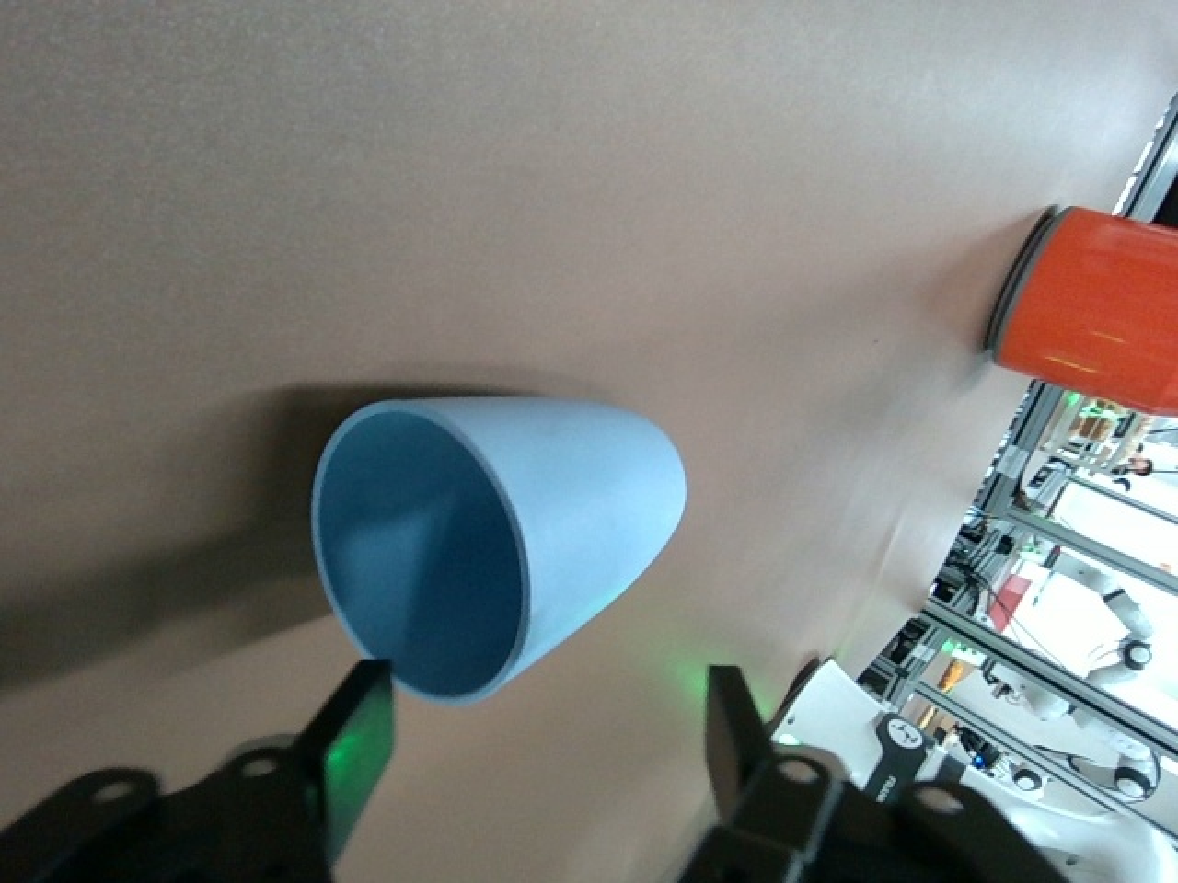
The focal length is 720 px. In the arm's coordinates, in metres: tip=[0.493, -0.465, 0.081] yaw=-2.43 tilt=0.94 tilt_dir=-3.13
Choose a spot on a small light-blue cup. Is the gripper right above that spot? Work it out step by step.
Small light-blue cup: pixel (481, 525)
Going straight down, the gripper lands at: (496, 672)
Gap right in the image ≈ 0.039 m, after correcting for the viewing angle (in raw pixels, the point is left of the landing spot)
Gap up in the image ≈ -0.013 m, after correcting for the viewing angle (in raw pixels, the point is above the landing spot)
Image right, in the arm's axes = (cos(yaw), sin(yaw)) = (cos(-2.43), sin(-2.43)) = (-0.757, -0.653)
Image up, in the arm's axes = (-sin(yaw), cos(yaw)) = (0.653, -0.757)
Move = gap right × image right + gap up × image up = 0.039 × (-0.757, -0.653) + (-0.013) × (0.653, -0.757) = (-0.038, -0.016) m
Target = tip + move = (0.493, -0.465) + (-0.038, -0.016) = (0.455, -0.481) m
Length of the move = √((-0.038)² + (-0.016)²) = 0.041 m
Lined up (within 0.02 m)? 0.041 ≥ 0.02, so no
